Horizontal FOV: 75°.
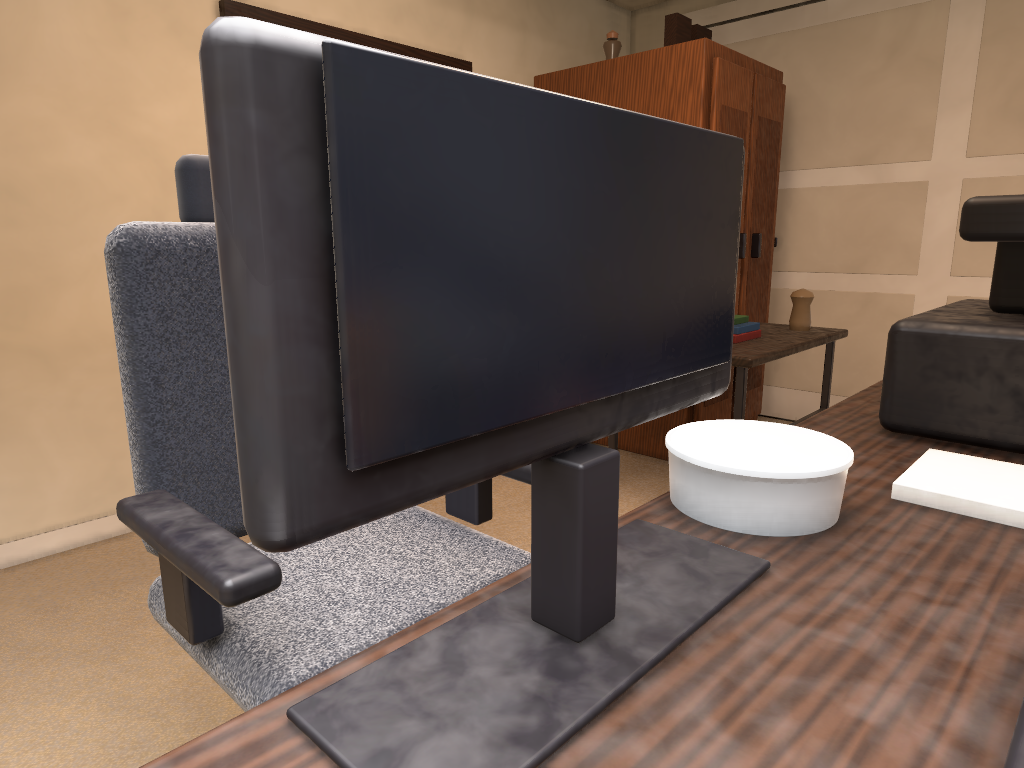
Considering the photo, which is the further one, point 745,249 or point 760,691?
point 745,249

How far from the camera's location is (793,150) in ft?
13.074

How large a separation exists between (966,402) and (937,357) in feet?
0.298

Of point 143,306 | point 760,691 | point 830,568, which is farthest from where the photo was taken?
point 143,306

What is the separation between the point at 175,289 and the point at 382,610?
632mm

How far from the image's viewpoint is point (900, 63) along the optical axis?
139.64 inches

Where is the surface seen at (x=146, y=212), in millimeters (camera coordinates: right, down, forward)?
(-1419, -666, 2589)

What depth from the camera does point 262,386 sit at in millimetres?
368

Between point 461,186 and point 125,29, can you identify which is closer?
point 461,186

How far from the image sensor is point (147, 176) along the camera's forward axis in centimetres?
257.4

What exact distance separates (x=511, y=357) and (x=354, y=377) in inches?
5.26

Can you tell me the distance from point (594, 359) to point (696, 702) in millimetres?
290

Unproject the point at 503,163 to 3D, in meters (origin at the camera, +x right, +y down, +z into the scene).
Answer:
(-0.006, -0.150, 0.452)

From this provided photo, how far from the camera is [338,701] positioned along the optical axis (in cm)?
52.7

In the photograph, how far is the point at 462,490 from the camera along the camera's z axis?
53.48 inches

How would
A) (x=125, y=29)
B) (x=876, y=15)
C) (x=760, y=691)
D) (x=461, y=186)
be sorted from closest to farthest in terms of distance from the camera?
(x=461, y=186) < (x=760, y=691) < (x=125, y=29) < (x=876, y=15)

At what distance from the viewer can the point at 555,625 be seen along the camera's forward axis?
612 mm

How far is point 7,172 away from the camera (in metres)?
2.261

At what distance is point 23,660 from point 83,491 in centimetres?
83.0

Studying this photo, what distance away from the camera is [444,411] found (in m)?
0.445

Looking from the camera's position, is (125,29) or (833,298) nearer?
(125,29)

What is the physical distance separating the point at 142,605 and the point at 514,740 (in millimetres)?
2102

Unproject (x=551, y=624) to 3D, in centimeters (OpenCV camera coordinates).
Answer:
(3.6, 22.2, 61.6)
